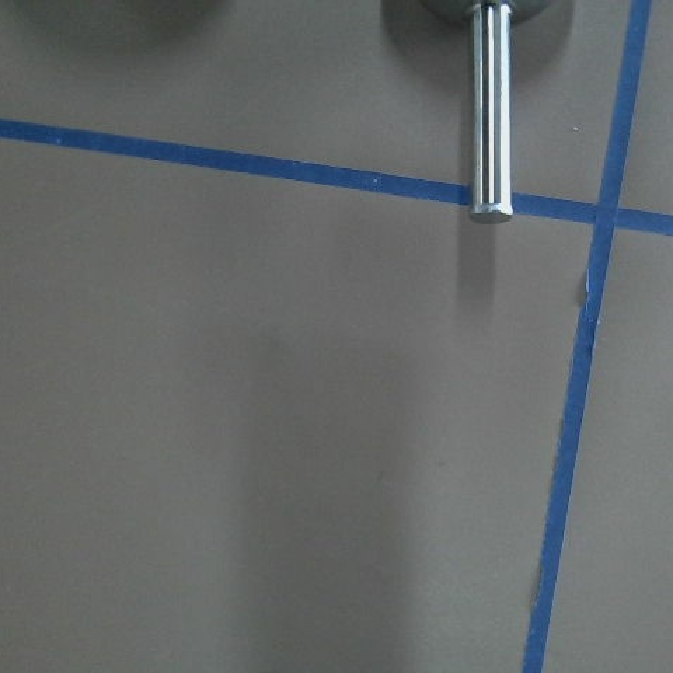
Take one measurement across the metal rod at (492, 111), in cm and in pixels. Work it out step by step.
Physical span ≈ 1.5 cm
Opposite edges: (474, 111), (509, 111)
Span in the image = 509 - 474 = 35 px
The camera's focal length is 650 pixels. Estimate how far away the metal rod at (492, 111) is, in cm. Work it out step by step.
Distance = focal length × physical span / span in the image = 650 × 1.5 / 35 = 27.9 cm
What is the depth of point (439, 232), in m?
0.334
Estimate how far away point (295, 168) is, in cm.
33.7
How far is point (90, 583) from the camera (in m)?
0.347
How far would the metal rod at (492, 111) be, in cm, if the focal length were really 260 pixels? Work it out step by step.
Distance = focal length × physical span / span in the image = 260 × 1.5 / 35 = 11.1 cm
